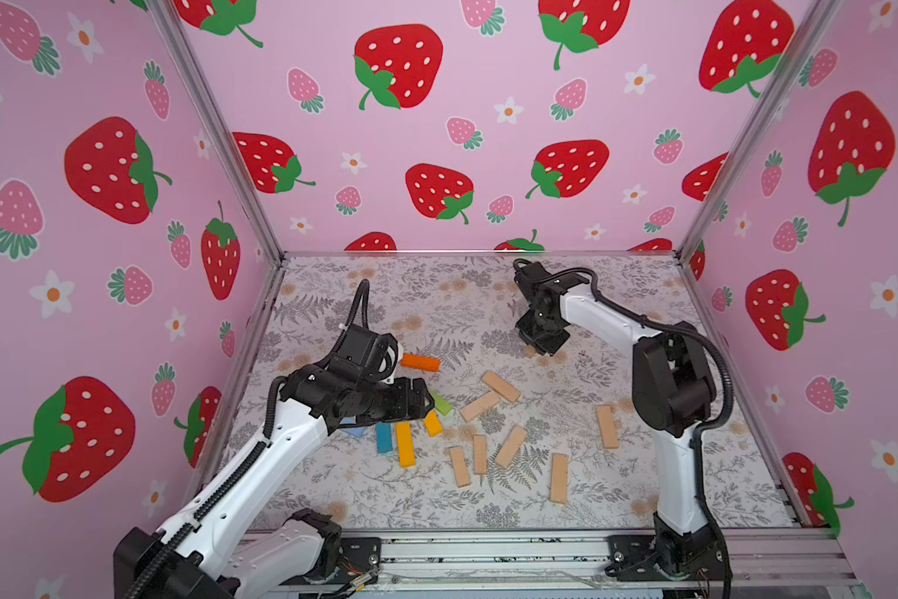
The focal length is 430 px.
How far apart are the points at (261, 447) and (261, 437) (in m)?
0.01
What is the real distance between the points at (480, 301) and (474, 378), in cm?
22.7
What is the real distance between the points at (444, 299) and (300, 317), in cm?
37.0
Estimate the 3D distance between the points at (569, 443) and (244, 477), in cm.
64.3
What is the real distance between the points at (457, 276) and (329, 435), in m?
0.70
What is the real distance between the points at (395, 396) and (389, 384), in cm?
2.4
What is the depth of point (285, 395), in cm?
52.2
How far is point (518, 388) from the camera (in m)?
0.97
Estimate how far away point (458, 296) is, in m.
1.14
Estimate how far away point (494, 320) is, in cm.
108.8
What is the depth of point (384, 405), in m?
0.66
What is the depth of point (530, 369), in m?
1.00
